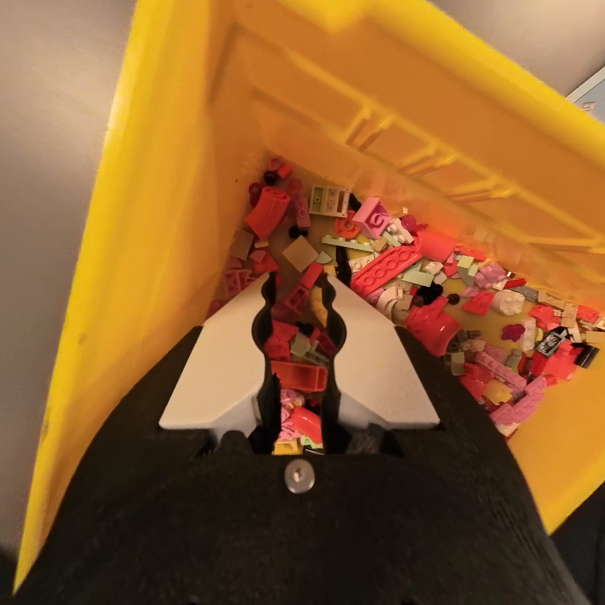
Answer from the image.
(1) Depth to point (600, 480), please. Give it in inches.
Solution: It's 6.5 in away.
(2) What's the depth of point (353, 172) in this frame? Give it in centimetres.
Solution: The camera is 12.0 cm from point (353, 172).
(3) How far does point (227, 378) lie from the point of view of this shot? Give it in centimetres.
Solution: The depth is 7.5 cm.
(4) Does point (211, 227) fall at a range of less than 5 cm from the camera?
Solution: nope
